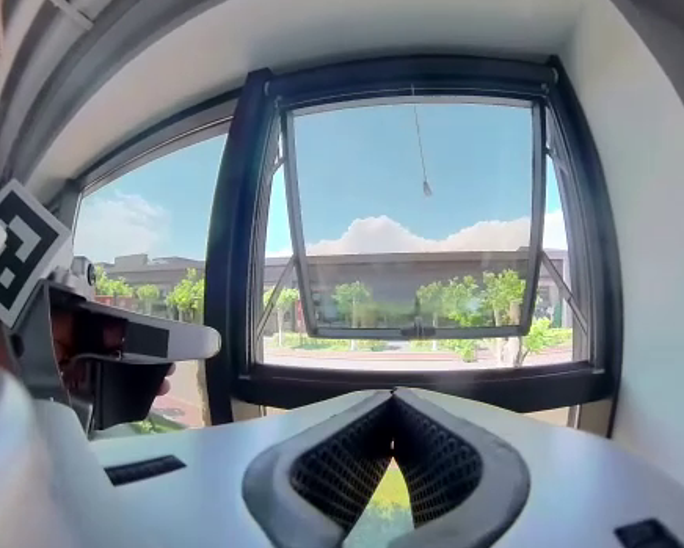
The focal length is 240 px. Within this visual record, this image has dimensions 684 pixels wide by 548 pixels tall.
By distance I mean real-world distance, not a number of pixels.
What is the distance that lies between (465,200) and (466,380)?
1.587ft

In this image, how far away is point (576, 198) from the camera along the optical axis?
36.4 centimetres

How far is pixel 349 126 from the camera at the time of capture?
0.639 metres

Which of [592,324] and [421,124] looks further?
[421,124]

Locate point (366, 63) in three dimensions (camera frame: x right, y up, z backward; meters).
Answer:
(0.037, 0.574, -0.524)

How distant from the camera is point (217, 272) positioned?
0.552m

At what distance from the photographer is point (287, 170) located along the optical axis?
70.4cm

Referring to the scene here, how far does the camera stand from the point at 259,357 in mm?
575

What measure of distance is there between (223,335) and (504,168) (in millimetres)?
843

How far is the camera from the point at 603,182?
303mm

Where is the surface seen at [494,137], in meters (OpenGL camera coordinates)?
(0.414, 0.396, -0.522)

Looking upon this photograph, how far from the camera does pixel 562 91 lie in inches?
14.05

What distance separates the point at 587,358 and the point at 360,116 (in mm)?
864

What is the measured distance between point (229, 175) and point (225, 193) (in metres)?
0.051

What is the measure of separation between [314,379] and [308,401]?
0.052 m

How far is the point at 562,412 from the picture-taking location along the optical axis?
0.374m

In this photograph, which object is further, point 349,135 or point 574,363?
point 349,135

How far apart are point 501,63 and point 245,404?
43.11 inches

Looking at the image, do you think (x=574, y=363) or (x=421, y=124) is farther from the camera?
(x=421, y=124)

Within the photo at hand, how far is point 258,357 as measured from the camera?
0.568 meters

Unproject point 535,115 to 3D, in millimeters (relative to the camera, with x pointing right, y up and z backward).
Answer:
(535, 475, -462)
